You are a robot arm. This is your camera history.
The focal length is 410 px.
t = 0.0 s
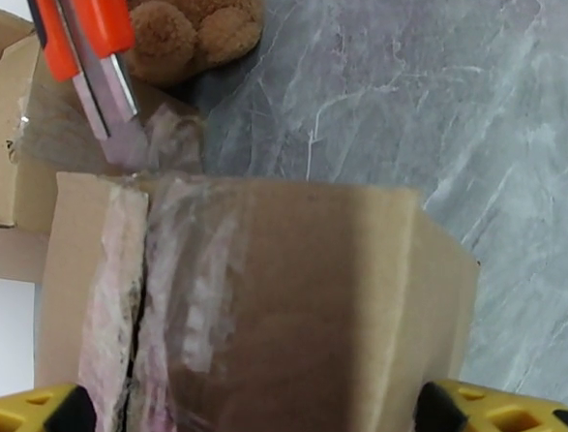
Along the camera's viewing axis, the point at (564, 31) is 18.9 centimeters out.
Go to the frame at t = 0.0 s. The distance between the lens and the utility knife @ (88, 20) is 8.5 centimeters.
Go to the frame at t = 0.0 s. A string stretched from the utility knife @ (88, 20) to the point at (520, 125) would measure 22.3 centimeters.
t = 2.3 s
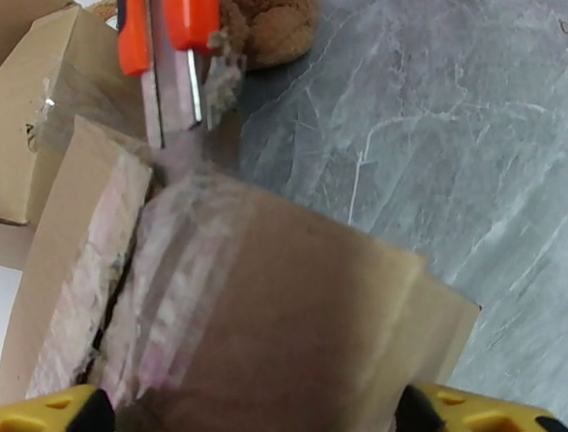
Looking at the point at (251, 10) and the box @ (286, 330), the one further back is the point at (251, 10).
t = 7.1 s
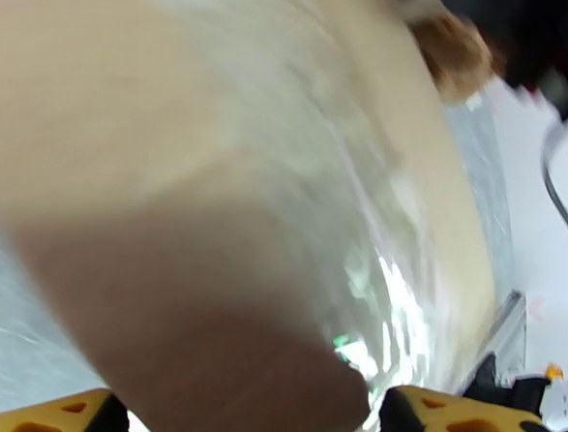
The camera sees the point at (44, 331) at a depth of 18.5 centimeters.
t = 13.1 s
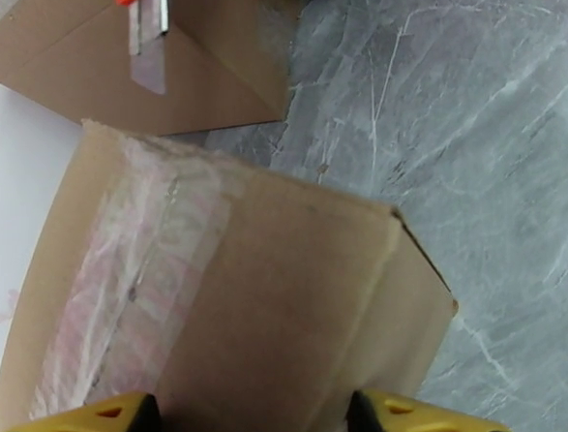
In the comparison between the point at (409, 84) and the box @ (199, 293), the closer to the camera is the box @ (199, 293).
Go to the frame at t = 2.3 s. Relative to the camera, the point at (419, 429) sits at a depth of 8.0 centimeters.
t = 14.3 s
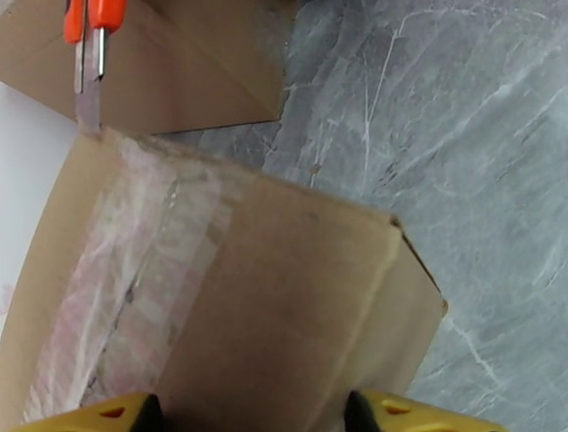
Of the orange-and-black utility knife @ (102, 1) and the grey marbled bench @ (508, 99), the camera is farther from the grey marbled bench.
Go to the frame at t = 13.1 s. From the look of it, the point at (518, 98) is 22.0 centimeters from the camera.
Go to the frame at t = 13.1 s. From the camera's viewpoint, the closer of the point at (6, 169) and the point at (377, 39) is the point at (377, 39).
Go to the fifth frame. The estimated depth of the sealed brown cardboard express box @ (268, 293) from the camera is 9.1 centimeters.
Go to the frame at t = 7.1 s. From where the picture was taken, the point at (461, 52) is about 31.9 centimeters away.
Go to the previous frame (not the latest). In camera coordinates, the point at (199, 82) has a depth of 27.6 centimeters.
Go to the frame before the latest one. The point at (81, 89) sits 30.5 centimeters from the camera.
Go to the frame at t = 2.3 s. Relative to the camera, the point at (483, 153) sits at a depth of 21.5 centimeters.
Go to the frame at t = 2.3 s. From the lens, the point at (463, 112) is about 22.6 centimeters away.
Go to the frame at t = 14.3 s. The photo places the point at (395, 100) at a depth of 27.0 centimeters.
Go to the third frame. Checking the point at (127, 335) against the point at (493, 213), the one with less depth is the point at (127, 335).
